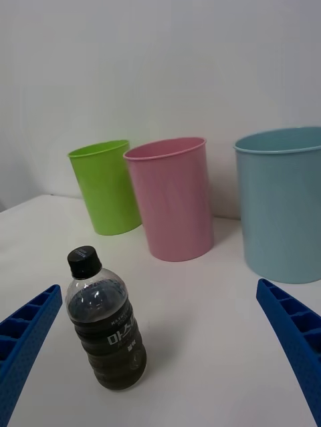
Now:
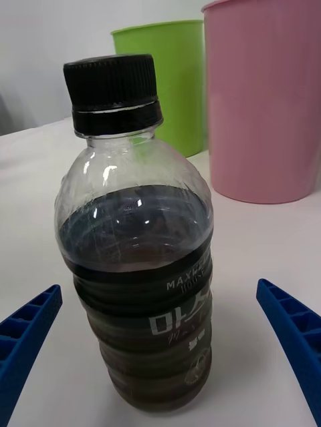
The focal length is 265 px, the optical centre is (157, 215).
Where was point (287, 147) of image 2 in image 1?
[186, 226]
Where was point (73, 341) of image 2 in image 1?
[71, 367]
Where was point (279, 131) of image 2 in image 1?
[179, 218]
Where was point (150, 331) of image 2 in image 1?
[108, 343]
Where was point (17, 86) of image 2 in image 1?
out of view
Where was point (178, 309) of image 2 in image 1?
[118, 332]
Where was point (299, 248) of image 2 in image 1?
[198, 288]
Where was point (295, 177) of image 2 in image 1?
[196, 242]
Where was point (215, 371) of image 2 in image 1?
[149, 365]
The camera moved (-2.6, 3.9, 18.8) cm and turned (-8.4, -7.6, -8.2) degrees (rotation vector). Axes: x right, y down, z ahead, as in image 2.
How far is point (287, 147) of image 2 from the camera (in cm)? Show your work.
In image 1: (186, 226)
Lens distortion: small
Corrected for the turn = (186, 226) rotated by (8.4, 7.6, 8.2) degrees = (223, 194)
Parallax in x = 223 − 287 = -64 px
Pixels from centre = 223 − 157 = 66 px
Depth = (focal length × move right − pixels from centre × move ahead) / parallax = (265 × (-2.6) − 66 × 18.8) / (-64) = (-689 − 1240.8) / (-64) = -1929.8 / (-64) = 30.2 cm
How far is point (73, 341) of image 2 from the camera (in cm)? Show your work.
In image 1: (71, 367)
Lens distortion: too large to triangulate
Depth ≈ 20.0 cm
